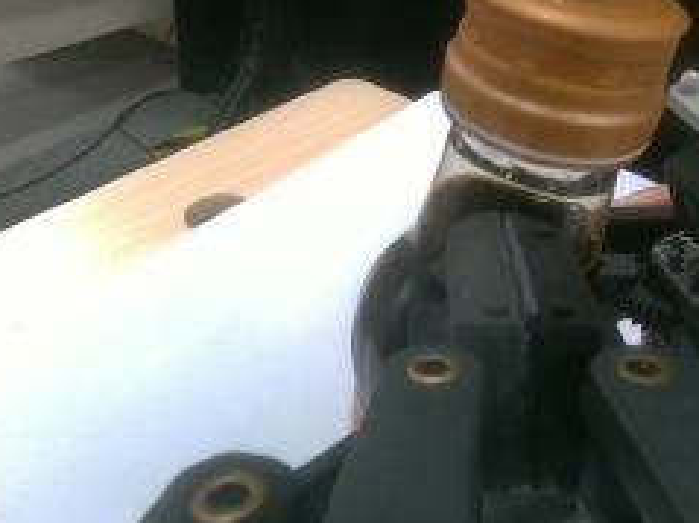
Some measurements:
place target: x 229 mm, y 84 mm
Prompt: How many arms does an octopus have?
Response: An octopus has eight arms.

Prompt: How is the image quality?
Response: The image is somewhat blurry and grainy, with the white surface overexposed.

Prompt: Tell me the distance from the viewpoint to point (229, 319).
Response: 36.4 centimetres.

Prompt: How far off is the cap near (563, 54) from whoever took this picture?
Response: 9.5 centimetres.

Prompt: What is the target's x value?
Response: 229 mm

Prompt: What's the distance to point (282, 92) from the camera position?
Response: 147.8 centimetres.

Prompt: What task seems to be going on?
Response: Gripping or handling a bottle

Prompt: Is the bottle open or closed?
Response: The bottle is closed with its cap on.

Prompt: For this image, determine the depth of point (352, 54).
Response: 125.4 centimetres.

